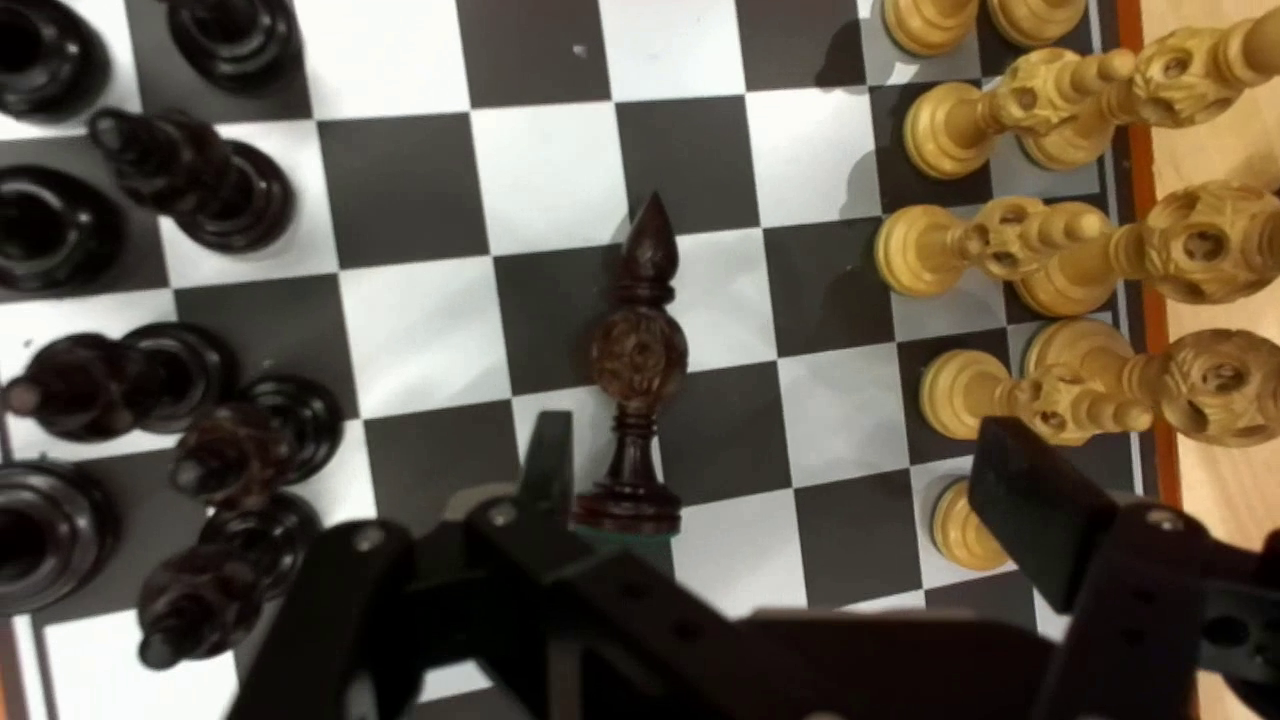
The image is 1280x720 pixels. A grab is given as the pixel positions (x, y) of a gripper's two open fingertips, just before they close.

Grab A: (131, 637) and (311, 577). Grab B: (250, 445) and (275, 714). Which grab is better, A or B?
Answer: A

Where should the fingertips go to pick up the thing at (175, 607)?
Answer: [[131, 557], [302, 608]]

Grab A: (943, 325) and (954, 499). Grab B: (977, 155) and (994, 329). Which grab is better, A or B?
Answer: B

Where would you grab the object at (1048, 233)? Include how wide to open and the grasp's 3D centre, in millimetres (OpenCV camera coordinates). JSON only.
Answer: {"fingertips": [[977, 175], [1006, 306]], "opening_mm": 35, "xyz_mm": [91, -31, 190]}

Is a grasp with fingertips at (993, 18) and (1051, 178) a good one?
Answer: Yes

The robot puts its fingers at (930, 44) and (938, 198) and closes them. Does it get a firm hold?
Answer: No

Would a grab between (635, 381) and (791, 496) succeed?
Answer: No

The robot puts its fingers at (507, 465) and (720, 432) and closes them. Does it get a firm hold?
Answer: Yes

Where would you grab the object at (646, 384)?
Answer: [[546, 354], [709, 361]]

